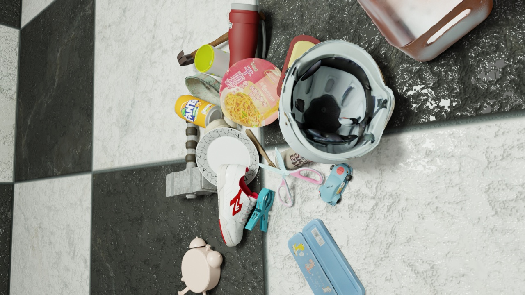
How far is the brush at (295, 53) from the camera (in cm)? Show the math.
Edges: (317, 39), (277, 94)
Physical span across the line of sight ≈ 17.2 cm
Span in pixels = √((317 - 277)² + (94 - 39)²) = 68 px
Focal length ≈ 380 px
Depth = focal length × physical span / span in pixels = 380 × 17.2 / 68 = 96.1 cm
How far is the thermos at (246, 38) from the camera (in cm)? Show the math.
Edges: (233, 3), (230, 66)
Physical span across the line of sight ≈ 17.9 cm
Span in pixels = √((233 - 230)² + (66 - 3)²) = 63 px
Depth = focal length × physical span / span in pixels = 380 × 17.9 / 63 = 108.0 cm
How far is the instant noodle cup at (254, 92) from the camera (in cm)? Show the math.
Edges: (250, 58), (250, 127)
Physical span across the line of sight ≈ 18.5 cm
Span in pixels = 127 - 58 = 69 px
Depth = focal length × physical span / span in pixels = 380 × 18.5 / 69 = 101.9 cm
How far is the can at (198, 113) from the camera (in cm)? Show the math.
Edges: (176, 101), (220, 118)
Physical span across the line of sight ≈ 14.8 cm
Span in pixels = √((220 - 176)² + (118 - 101)²) = 47 px
Depth = focal length × physical span / span in pixels = 380 × 14.8 / 47 = 119.7 cm
